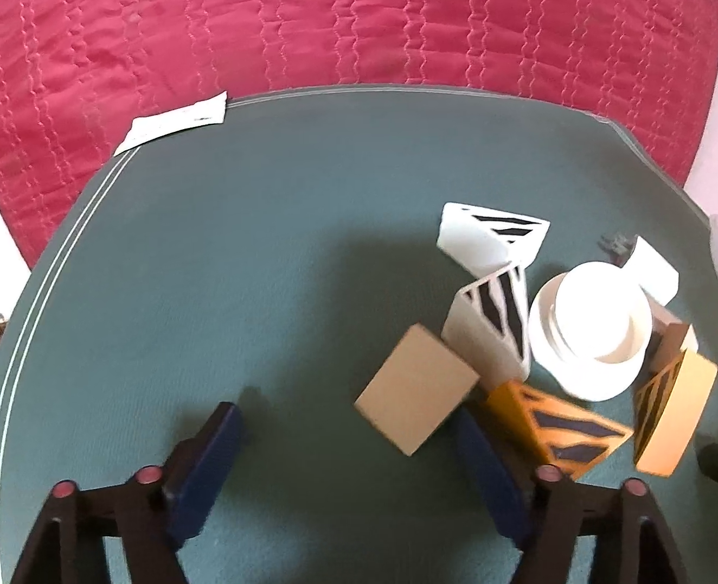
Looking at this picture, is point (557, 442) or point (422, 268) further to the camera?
point (422, 268)

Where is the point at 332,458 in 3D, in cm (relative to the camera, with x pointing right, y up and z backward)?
(-1.0, -6.2, -11.4)

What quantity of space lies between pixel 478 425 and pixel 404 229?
0.129 metres

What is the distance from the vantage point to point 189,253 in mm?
186

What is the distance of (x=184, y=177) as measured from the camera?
0.819 ft

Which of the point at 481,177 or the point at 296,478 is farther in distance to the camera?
the point at 481,177

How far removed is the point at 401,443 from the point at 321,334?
0.200 feet

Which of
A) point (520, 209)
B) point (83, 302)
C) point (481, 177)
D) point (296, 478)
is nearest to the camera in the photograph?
point (296, 478)

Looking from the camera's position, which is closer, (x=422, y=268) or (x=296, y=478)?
(x=296, y=478)

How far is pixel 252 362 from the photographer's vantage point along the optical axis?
14.0 centimetres

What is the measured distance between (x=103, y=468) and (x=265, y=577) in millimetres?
88

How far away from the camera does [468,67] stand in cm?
41.4

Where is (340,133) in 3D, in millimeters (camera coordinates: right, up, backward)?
(-17, 149, -289)

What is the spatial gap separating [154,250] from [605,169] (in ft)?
1.446

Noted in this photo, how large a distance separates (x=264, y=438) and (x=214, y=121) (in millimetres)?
361

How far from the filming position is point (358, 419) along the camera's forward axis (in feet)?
0.408

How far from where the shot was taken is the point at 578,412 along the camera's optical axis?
0.091 meters

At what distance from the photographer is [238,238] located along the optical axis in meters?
0.193

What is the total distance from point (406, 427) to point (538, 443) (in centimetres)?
4.8

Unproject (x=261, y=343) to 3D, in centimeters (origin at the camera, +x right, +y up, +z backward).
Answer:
(-4.4, -2.3, -14.6)

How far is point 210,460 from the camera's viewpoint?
8.2 cm

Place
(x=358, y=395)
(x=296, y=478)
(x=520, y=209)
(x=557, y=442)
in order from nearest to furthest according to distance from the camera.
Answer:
(x=557, y=442) < (x=296, y=478) < (x=358, y=395) < (x=520, y=209)

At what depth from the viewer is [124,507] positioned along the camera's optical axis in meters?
0.052
